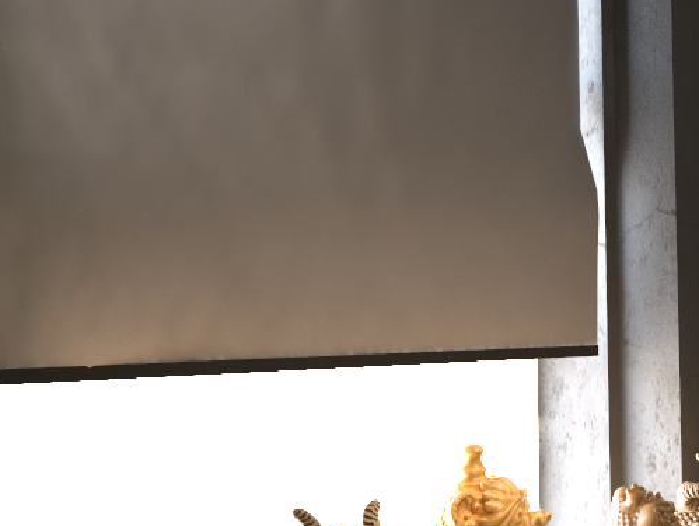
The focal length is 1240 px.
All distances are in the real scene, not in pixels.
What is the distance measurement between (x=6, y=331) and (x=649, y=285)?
5.73 ft

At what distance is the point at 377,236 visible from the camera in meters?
2.97

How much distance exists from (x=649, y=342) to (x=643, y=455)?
31 cm

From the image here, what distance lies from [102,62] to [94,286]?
0.45m

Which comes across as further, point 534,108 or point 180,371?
point 534,108

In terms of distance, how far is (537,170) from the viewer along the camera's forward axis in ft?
10.8

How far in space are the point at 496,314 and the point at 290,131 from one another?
30.0 inches

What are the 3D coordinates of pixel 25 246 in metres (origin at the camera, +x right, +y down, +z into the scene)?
(-0.62, -0.03, 2.46)

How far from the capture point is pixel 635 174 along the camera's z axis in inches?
135

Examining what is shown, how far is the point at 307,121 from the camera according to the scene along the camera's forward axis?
2.87 m

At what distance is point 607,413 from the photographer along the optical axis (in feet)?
11.3

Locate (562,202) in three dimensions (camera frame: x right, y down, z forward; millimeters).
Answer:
(581, -164, 3342)

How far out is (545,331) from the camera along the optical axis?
3299 millimetres

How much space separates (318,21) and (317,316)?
2.25 ft

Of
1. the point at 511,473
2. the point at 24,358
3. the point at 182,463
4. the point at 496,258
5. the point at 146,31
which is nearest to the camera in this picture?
the point at 24,358

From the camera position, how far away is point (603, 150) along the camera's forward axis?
3.46 metres

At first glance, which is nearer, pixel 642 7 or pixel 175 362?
pixel 175 362

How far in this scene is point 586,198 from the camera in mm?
3397

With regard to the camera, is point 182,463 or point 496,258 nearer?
point 182,463

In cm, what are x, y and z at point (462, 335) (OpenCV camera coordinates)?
(29, 18, 313)

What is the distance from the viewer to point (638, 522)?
2549 mm

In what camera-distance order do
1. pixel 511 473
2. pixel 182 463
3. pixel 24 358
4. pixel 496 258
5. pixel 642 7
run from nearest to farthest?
1. pixel 24 358
2. pixel 182 463
3. pixel 496 258
4. pixel 642 7
5. pixel 511 473

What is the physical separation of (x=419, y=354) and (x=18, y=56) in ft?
3.85
